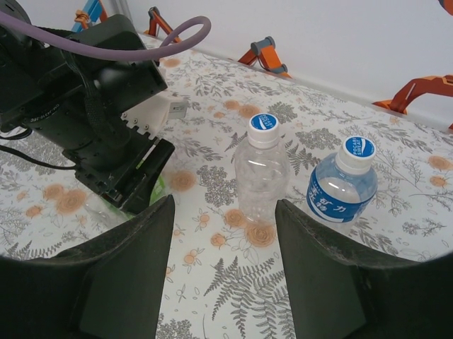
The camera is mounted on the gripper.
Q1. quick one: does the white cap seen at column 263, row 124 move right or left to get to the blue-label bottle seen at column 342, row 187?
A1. right

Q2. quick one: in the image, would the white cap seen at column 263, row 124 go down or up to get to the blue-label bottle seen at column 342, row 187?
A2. down

